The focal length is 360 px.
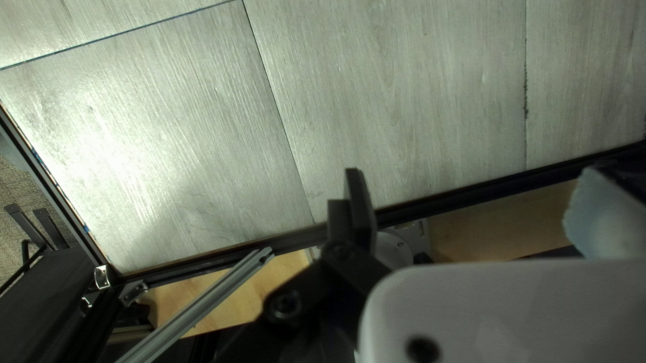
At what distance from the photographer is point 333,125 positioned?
458 millimetres

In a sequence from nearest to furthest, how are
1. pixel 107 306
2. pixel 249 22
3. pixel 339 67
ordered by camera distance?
pixel 249 22, pixel 339 67, pixel 107 306

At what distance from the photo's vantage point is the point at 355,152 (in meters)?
0.478

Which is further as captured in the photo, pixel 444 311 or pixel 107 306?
pixel 107 306

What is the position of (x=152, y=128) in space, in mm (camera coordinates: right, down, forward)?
(-204, -63, 445)

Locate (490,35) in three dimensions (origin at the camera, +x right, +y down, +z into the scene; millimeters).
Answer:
(199, -167, 421)

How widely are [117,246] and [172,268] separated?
8.2cm

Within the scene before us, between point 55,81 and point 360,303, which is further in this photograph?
point 55,81

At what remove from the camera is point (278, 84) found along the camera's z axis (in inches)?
16.97

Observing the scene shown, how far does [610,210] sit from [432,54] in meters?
0.339

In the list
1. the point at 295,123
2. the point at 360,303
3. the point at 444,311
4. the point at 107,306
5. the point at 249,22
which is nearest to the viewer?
the point at 444,311

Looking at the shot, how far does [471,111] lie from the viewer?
18.17 inches

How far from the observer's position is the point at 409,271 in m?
0.083

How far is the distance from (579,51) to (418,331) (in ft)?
1.652

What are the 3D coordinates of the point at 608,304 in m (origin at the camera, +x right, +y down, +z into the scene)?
(0.059, 0.025, 0.074)

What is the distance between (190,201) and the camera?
1.621 feet

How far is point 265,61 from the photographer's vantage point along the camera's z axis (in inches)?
16.49

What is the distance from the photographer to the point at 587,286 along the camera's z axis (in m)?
0.078

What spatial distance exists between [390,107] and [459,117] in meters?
0.091

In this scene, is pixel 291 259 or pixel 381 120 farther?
pixel 291 259

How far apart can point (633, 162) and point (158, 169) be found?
62.6cm

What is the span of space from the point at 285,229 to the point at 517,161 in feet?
1.104

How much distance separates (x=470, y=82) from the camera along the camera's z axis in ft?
1.458
